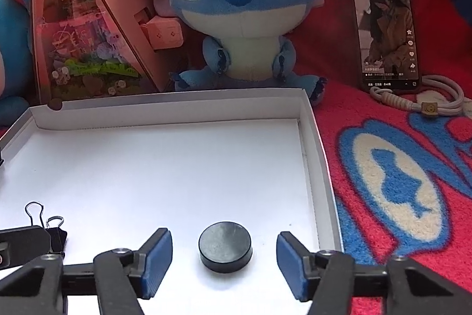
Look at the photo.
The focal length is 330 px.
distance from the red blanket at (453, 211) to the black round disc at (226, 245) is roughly 17.0 cm
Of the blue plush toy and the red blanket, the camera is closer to the red blanket.
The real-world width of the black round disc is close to 3.2 cm.
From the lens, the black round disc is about 19.7 cm away.
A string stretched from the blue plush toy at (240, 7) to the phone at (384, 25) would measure 18.3 cm.
